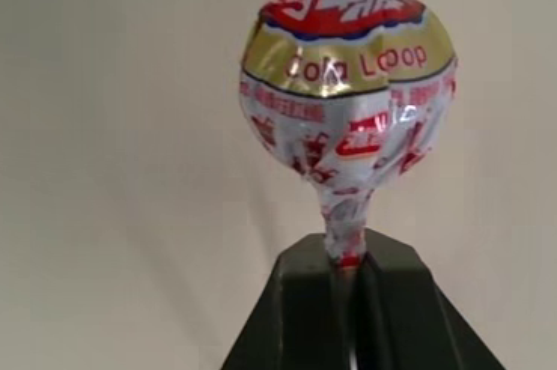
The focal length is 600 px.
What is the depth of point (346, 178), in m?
0.078
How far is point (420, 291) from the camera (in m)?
0.076
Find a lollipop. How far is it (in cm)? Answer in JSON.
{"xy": [348, 89], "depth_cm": 7.3}
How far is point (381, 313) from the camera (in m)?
0.073
